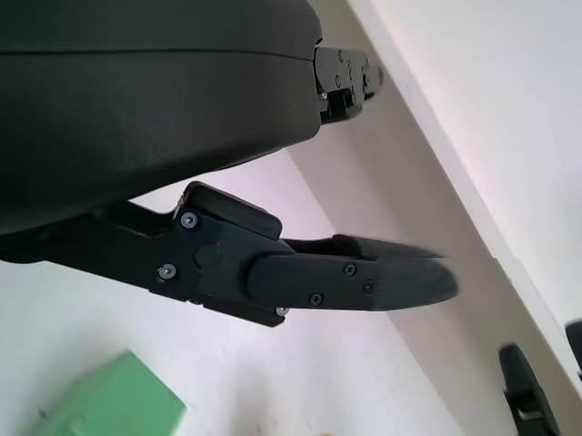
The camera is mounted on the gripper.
Operator: Which of the green block @ (114, 400) and the spot at pixel (430, 363) is at the greater distance from the camera?
Robot: the spot at pixel (430, 363)
Operator: Which of the spot at pixel (298, 376) and the spot at pixel (531, 95) is at the greater distance from the camera?
Robot: the spot at pixel (531, 95)
Operator: Which of the spot at pixel (48, 319) and the spot at pixel (456, 341) is at the greater distance from the camera?
Robot: the spot at pixel (456, 341)
Operator: From where this photo was taken, how far away is the spot at pixel (409, 411)?
Robot: 57 cm
Operator: Camera-to-spot at pixel (488, 115) range?
Robot: 61 cm
Operator: how far is the green block @ (114, 400) from the spot at pixel (409, 411) in real life
Robot: 54 cm
